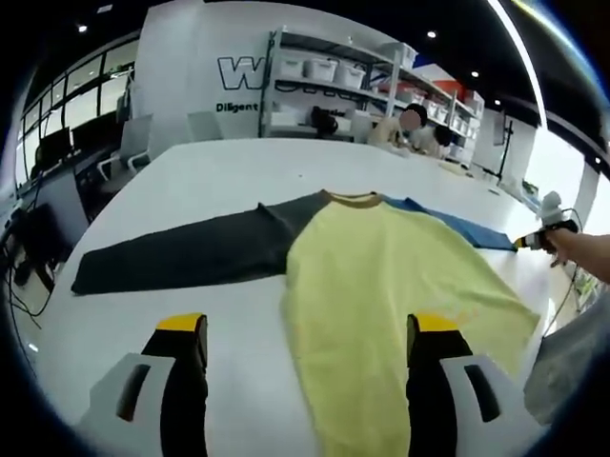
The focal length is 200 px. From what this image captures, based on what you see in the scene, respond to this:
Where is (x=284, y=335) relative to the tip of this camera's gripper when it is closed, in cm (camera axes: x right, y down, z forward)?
(-1.9, 4.1, 2.9)

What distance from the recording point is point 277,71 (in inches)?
61.81

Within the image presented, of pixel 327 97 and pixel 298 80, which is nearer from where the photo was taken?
pixel 298 80

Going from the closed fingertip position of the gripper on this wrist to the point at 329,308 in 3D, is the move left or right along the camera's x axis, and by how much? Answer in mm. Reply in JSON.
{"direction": "right", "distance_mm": 21}

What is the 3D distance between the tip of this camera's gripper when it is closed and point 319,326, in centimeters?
5.1

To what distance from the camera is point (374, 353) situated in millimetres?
140

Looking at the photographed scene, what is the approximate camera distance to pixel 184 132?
1831mm

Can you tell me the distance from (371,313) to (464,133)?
4735 mm

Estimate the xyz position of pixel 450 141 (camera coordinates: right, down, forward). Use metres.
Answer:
(1.526, -0.940, 1.662)

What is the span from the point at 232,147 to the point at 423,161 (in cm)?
105.4

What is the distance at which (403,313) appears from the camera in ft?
0.581

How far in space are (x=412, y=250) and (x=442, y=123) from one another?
3.713m

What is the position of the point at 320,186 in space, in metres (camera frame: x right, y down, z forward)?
(0.024, -0.092, 0.438)

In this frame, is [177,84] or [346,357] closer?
[346,357]

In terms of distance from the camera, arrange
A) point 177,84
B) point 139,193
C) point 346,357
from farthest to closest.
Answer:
point 177,84
point 139,193
point 346,357

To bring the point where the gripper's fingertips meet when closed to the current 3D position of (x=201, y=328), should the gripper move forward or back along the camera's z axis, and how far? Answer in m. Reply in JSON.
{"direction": "back", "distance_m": 0.038}

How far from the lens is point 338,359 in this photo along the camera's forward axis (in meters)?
0.135

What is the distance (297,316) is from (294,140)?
911 mm

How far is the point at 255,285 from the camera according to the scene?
195mm

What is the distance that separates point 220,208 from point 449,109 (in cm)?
402.4

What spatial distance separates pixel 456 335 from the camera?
7.0 cm

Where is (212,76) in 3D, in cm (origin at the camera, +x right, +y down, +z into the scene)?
(-116.7, -180.6, 170.0)

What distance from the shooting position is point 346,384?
0.384 feet

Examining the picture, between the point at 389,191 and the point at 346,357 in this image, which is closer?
the point at 346,357

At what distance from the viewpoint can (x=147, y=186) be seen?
0.366 metres

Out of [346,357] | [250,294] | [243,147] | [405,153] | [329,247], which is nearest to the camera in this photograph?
[346,357]

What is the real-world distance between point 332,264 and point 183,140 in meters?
2.462
